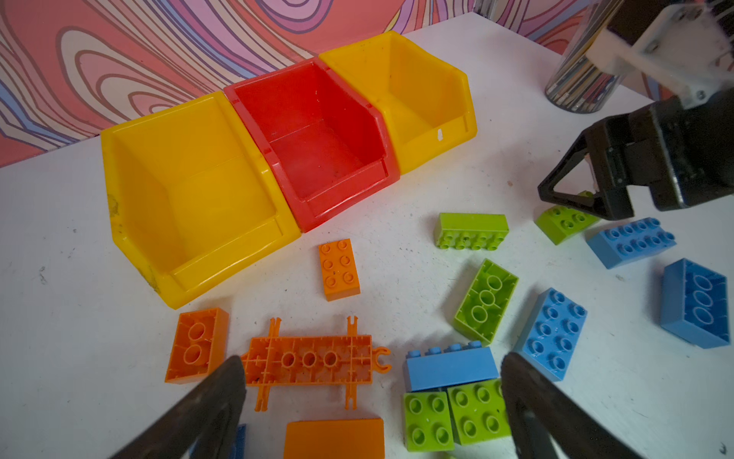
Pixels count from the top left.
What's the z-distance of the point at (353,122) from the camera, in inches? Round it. approx. 12 inches
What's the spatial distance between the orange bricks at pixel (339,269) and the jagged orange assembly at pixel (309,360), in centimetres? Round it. approx. 7 centimetres
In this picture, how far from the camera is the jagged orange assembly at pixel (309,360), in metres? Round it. approx. 0.20 metres
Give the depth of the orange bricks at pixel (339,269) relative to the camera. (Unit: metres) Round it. approx. 0.24 metres
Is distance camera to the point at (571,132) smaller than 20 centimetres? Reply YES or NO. NO
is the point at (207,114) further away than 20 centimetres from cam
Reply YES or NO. YES
